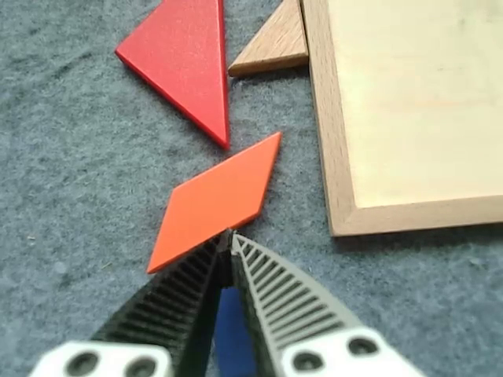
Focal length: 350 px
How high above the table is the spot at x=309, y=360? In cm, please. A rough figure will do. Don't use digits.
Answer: Six centimetres
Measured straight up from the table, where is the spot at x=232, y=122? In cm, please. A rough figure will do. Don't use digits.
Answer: Zero centimetres
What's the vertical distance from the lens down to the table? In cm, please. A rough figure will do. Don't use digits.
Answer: Fourteen centimetres
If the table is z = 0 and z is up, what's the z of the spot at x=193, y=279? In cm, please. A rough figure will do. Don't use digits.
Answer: Four centimetres
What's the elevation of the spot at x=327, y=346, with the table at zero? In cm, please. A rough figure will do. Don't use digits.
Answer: Six centimetres
